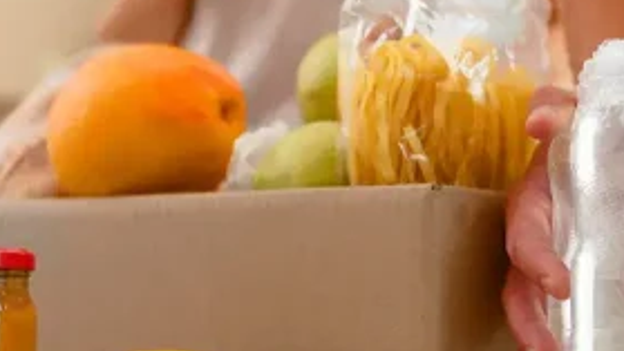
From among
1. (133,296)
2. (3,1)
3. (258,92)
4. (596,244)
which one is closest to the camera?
(596,244)

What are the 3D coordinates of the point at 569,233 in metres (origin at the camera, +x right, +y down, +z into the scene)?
(0.15, 0.03, 0.95)

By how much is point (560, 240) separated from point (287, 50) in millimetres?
809

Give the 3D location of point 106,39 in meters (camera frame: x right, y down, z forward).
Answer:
(-0.23, -0.15, 1.79)

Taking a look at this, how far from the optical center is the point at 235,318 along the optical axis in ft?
3.34

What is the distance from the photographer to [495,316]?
972 millimetres

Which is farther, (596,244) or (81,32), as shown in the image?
(81,32)

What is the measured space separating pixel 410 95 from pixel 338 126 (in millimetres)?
79

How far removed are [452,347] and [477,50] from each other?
0.20m

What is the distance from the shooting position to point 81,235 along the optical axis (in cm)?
109

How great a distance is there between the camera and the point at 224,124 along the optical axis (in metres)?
1.11

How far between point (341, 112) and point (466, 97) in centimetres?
10

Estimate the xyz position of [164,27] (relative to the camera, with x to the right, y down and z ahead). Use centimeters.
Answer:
(-16, -16, 176)

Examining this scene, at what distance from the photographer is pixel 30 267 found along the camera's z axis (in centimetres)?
95

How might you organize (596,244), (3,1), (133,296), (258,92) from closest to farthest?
(596,244), (133,296), (258,92), (3,1)

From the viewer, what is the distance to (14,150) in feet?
4.30

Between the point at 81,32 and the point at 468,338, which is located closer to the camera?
the point at 468,338

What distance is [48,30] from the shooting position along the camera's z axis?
2911 millimetres

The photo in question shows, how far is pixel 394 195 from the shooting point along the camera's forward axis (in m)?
0.95

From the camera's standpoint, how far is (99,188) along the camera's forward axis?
1112 mm

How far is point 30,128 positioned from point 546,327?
0.56m

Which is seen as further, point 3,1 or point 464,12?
point 3,1

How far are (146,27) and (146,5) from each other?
24mm
